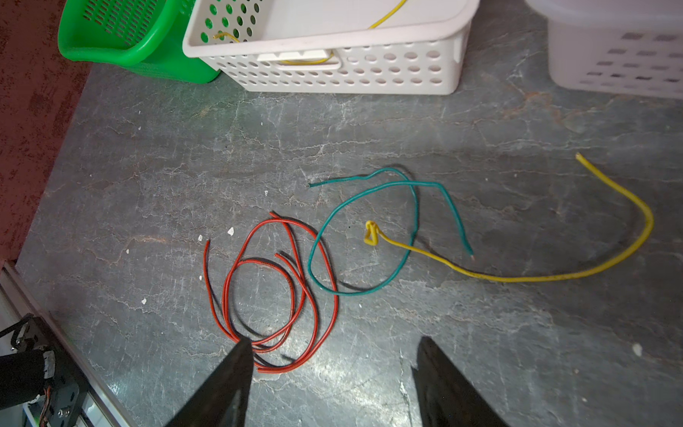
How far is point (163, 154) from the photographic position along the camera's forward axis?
357mm

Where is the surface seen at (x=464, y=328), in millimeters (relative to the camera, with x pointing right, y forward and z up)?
(87, 188, -77)

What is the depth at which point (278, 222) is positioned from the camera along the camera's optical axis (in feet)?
0.86

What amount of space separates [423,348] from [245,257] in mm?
223

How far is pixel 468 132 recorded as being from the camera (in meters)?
0.21

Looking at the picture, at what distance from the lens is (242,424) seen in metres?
0.09

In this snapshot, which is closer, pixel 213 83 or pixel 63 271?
pixel 213 83

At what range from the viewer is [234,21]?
0.28m

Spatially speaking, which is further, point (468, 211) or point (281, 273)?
point (281, 273)

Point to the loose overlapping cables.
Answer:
[358, 293]

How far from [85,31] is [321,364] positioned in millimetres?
521

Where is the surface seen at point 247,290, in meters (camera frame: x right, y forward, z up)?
(-0.099, 0.264, -0.075)

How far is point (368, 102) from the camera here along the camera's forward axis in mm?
247

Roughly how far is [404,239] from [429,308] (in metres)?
0.05

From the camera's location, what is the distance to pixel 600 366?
160mm

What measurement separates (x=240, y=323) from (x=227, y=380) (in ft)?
0.69

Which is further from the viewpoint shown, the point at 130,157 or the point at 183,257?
the point at 130,157

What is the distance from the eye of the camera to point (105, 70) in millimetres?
470
